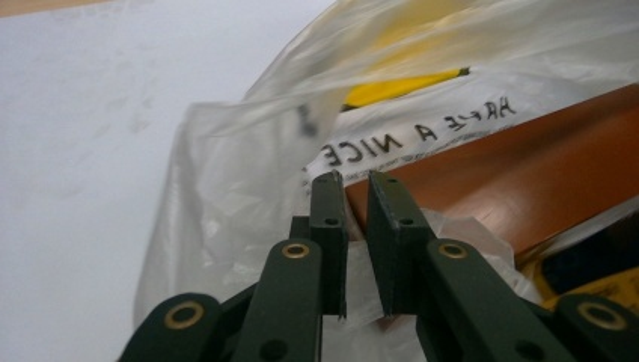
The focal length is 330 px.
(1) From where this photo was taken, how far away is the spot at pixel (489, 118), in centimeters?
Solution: It's 21 centimeters away.
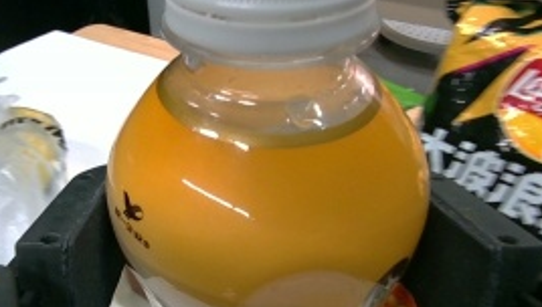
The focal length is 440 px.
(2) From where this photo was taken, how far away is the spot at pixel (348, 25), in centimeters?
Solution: It's 7 centimeters away.
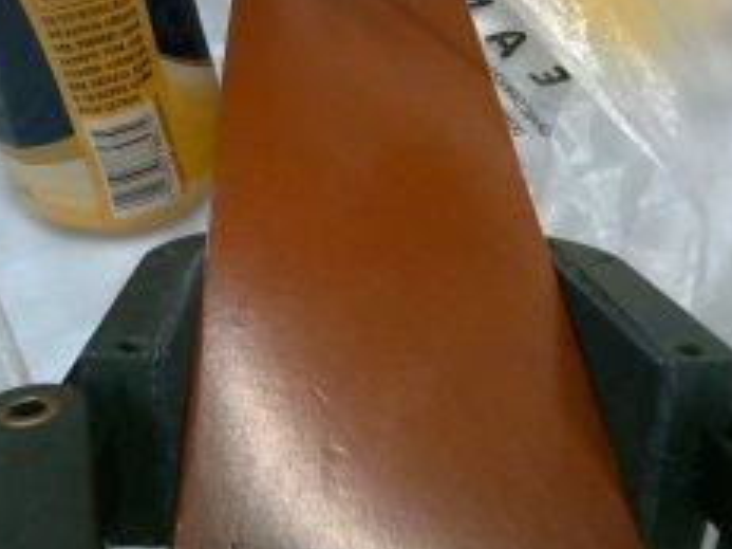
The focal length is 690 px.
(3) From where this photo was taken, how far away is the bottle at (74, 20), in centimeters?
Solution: It's 12 centimeters away.
